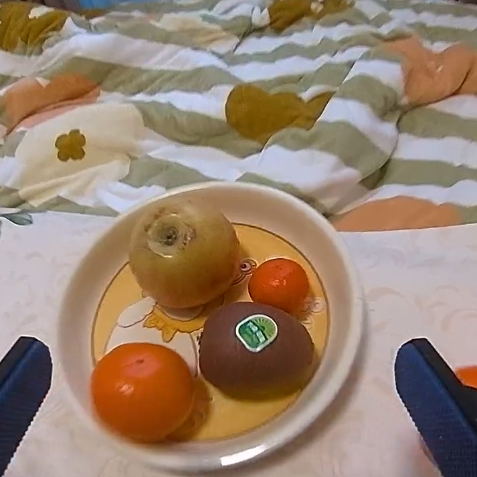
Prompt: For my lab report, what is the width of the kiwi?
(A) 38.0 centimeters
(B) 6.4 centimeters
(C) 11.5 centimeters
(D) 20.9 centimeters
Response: (B)

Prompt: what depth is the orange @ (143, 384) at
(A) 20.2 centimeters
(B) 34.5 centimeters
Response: (A)

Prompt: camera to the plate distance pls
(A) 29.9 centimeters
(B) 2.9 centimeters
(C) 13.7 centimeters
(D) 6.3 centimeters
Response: (A)

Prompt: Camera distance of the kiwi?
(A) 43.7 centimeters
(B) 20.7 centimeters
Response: (B)

